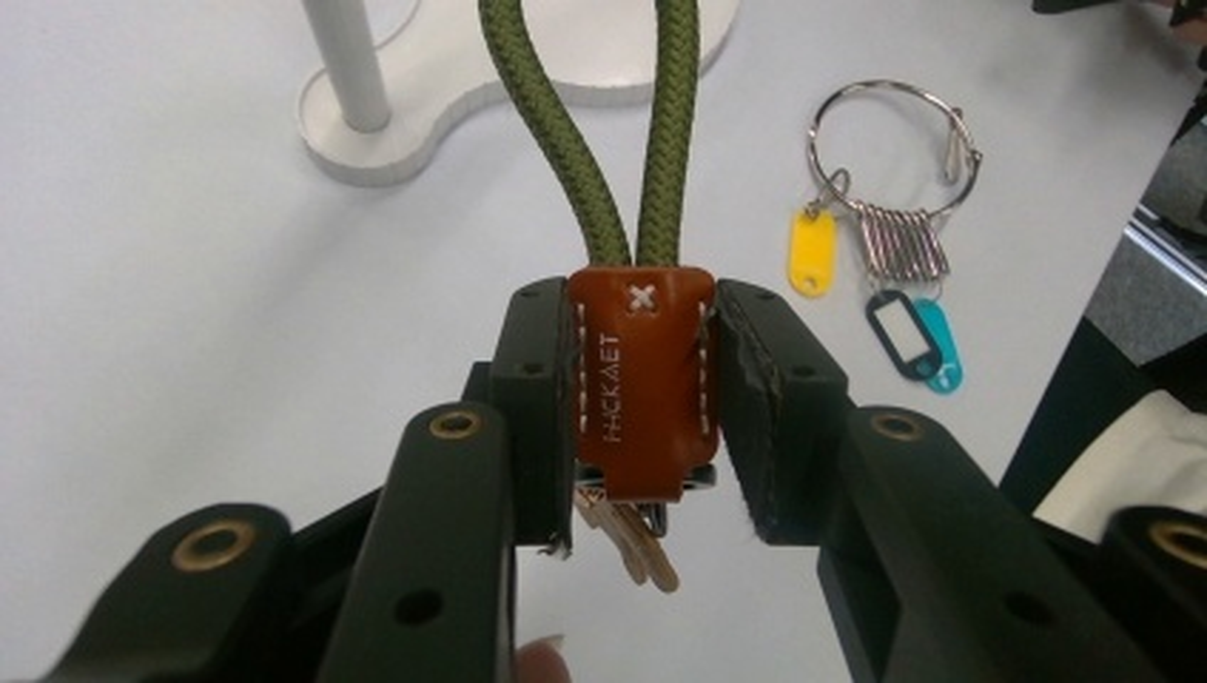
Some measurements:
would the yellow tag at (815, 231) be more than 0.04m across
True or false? False.
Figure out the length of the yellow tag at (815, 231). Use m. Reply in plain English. Judging from the image, the yellow tag at (815, 231) is about 0.04m long.
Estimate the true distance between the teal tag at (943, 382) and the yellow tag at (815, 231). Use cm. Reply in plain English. The vector from the teal tag at (943, 382) to the yellow tag at (815, 231) has a length of 10cm.
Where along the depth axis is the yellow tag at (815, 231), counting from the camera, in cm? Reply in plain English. From the viewpoint of this photo, the yellow tag at (815, 231) is 31cm away.
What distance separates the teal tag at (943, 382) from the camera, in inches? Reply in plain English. The teal tag at (943, 382) lies at roughly 12in from the camera.
